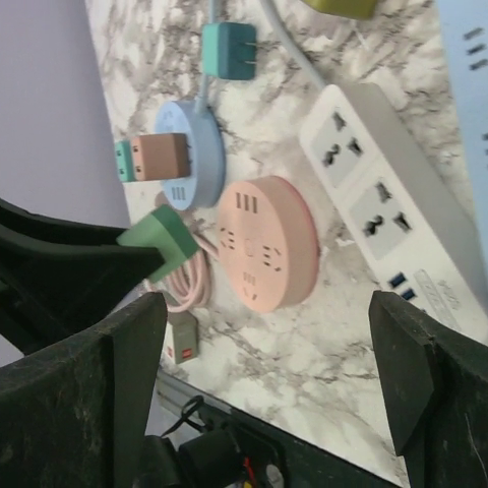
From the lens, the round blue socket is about 41.8 centimeters away.
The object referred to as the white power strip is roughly 15.6 centimeters long.
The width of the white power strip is 5.6 centimeters.
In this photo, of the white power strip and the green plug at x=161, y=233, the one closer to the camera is the white power strip.
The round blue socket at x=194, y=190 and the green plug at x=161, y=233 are 11.5 centimeters apart.
